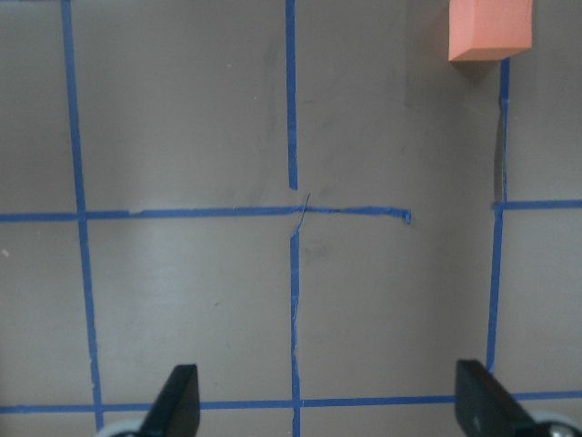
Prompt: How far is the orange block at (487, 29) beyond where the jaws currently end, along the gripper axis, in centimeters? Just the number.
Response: 27.0

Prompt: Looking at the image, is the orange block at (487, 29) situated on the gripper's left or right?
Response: right

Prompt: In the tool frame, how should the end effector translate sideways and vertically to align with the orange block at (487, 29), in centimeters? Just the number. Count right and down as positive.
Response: 17.3, -21.4

